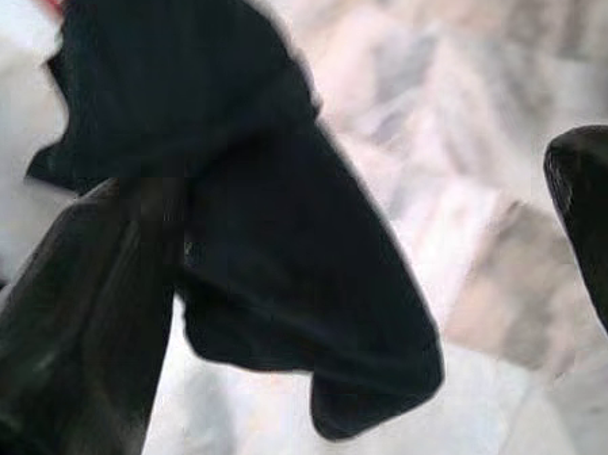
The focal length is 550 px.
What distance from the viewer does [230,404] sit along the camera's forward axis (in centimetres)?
86.9

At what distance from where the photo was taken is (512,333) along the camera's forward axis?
1044 mm

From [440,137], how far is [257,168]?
3.125 ft

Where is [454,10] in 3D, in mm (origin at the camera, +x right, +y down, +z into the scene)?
(299, -432, 1057)

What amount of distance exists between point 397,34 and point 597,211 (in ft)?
3.275

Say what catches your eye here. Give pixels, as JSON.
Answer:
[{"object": "garment", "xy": [247, 213]}]

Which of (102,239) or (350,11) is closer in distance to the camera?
(102,239)

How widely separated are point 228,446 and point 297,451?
113 mm

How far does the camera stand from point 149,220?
0.250ft

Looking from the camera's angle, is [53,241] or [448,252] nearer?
[53,241]

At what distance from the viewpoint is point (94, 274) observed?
6.4cm

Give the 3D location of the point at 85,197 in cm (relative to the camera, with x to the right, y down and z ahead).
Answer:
(-3.1, -0.4, 7.8)

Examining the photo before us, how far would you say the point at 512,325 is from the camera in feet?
3.429

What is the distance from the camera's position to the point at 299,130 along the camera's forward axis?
12.3cm

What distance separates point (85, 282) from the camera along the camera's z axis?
0.205ft

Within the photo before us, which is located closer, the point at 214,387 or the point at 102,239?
the point at 102,239

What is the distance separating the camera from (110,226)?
0.229ft

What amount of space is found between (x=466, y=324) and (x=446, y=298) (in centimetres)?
6.3
